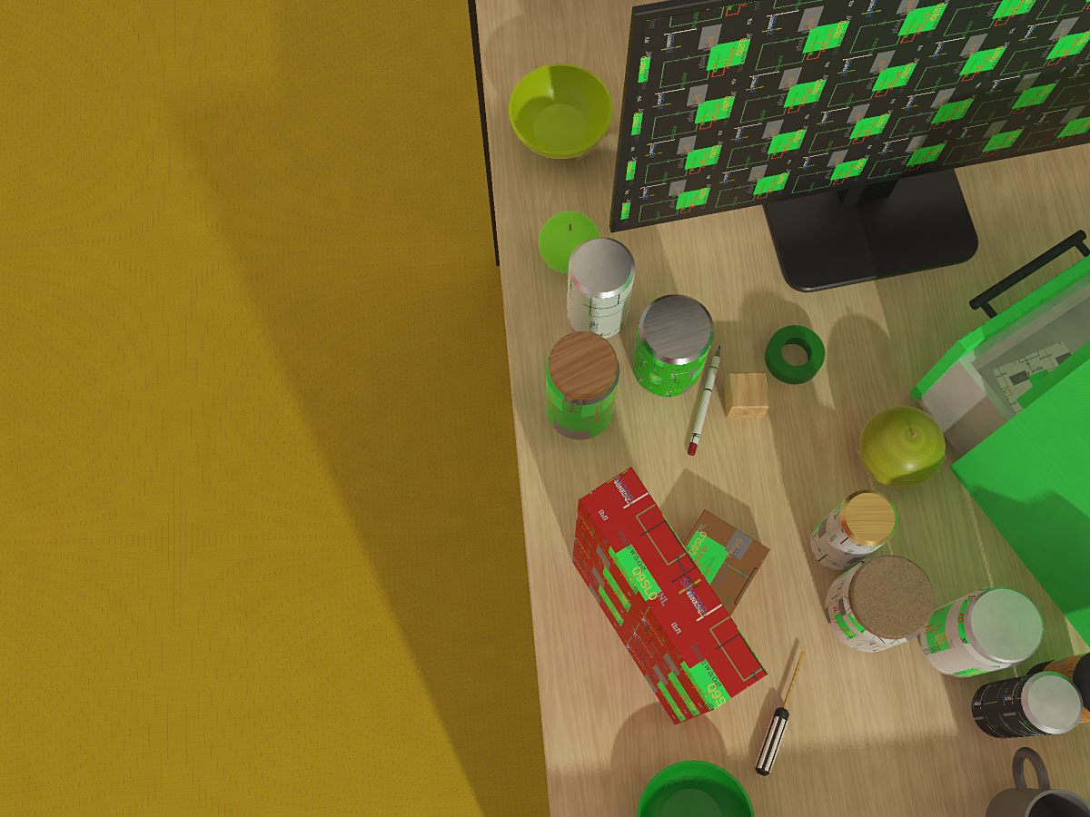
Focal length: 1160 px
Query: Find the distance between the bowl located at (560, 111) and the camera.
A: 3.01 m
B: 1.33 m
C: 2.00 m
Result: B
Query: Of the point at (475, 600) and the can located at (671, 345), which has the smaller depth?
A: the point at (475, 600)
B: the can located at (671, 345)
Result: B
Query: Which of the box located at (659, 601) and the point at (966, 630) is the camera farther from?
A: the box located at (659, 601)
B: the point at (966, 630)
Result: B
Query: Looking at this photo, what's the depth of the point at (282, 409)?
A: 2.13 m
B: 4.29 m
C: 1.06 m
D: 0.52 m
Result: A
Query: I want the one farther from the camera, the point at (489, 518) or the point at (999, 290).
A: the point at (489, 518)
B: the point at (999, 290)
Result: A
Query: Along the viewing direction, how far away is the point at (569, 72)?
A: 0.72 m
B: 1.30 m
Result: B
